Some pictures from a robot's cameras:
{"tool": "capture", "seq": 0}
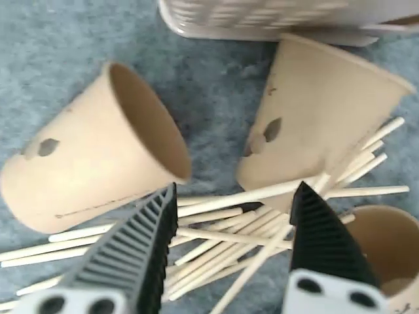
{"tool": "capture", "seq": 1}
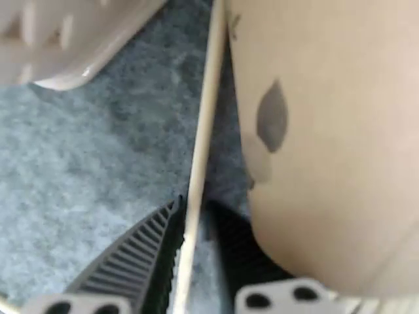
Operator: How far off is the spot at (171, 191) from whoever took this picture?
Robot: roughly 6 inches
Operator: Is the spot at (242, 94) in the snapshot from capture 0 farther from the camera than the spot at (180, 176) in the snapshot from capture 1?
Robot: yes
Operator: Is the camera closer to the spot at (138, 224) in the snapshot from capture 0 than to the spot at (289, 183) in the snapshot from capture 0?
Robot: yes
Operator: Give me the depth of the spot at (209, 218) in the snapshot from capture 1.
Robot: roughly 5 inches
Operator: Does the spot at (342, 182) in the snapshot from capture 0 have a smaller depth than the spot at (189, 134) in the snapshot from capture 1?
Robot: no
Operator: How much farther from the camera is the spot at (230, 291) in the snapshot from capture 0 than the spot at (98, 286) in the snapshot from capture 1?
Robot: 6 inches
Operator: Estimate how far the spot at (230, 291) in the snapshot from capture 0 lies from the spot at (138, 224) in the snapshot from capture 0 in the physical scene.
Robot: roughly 6 inches
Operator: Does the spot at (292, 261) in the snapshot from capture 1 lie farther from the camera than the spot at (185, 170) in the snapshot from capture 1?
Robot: no
